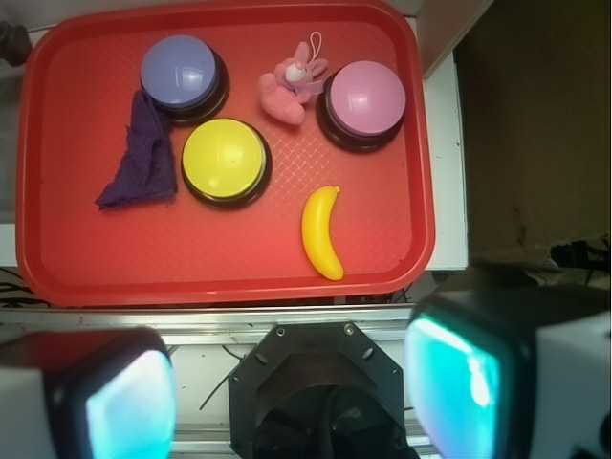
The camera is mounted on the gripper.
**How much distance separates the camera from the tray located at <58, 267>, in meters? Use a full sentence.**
Looking through the camera, the tray located at <58, 267> is about 0.300 meters away.

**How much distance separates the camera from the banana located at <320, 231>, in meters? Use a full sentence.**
Looking through the camera, the banana located at <320, 231> is about 0.288 meters away.

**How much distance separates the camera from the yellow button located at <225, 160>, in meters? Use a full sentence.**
Looking through the camera, the yellow button located at <225, 160> is about 0.276 meters away.

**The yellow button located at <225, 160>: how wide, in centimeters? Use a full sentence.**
The width across the yellow button located at <225, 160> works out to 8.0 centimeters.

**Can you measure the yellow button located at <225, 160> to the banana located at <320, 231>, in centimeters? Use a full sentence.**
The Euclidean distance from the yellow button located at <225, 160> to the banana located at <320, 231> measures 10.6 centimeters.

